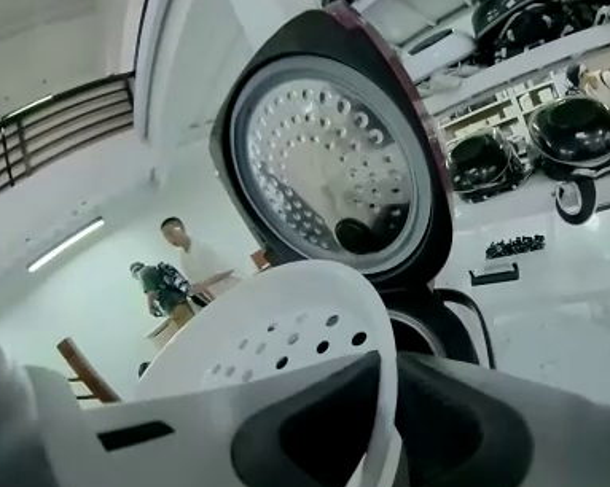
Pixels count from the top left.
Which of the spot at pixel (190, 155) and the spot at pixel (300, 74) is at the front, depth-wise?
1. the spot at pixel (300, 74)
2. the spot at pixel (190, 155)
1

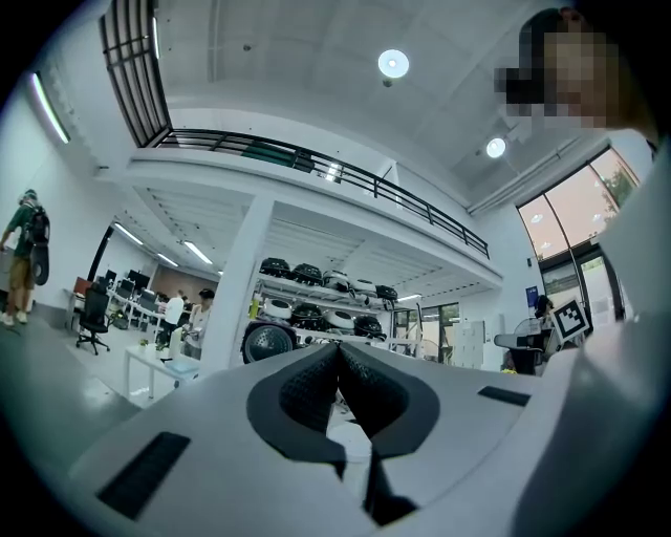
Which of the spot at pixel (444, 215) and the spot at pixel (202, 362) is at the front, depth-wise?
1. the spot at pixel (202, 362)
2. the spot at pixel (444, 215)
1

